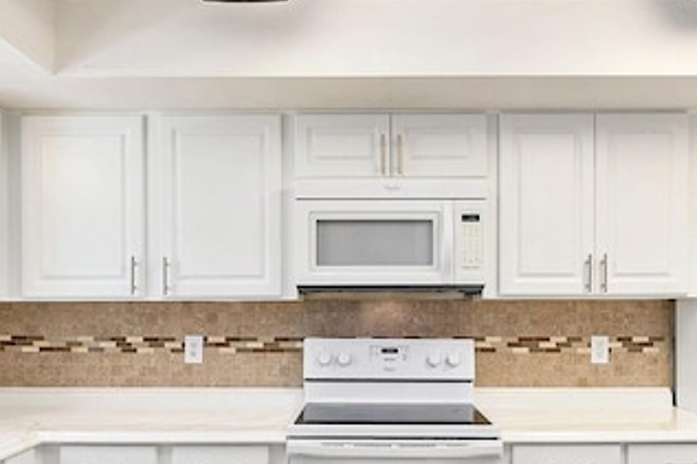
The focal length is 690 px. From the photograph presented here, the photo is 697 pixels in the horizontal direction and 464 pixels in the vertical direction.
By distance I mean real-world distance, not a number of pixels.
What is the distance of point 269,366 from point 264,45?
134 centimetres

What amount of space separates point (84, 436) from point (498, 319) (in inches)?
68.2

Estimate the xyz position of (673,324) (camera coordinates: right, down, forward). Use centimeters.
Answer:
(145, 41, 301)

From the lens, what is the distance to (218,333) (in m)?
3.06

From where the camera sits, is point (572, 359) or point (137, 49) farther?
point (572, 359)

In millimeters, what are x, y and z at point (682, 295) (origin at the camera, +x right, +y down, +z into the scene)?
(1349, 260, 2738)

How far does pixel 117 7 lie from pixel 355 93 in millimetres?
854

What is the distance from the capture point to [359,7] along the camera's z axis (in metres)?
2.47

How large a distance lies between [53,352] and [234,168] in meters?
1.19

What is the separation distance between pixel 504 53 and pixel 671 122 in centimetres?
84

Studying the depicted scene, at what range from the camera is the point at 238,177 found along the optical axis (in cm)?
281

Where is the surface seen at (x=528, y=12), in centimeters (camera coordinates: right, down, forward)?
(62, -73, 245)

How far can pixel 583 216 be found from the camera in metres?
2.75

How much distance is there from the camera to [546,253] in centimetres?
274

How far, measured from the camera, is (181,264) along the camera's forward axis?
278 cm

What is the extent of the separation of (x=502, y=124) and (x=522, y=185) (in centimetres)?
25

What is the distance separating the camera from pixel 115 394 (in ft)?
9.89

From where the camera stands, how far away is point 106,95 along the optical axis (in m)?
2.70

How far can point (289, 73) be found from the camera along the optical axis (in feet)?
8.05

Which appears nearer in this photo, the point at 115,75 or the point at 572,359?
the point at 115,75
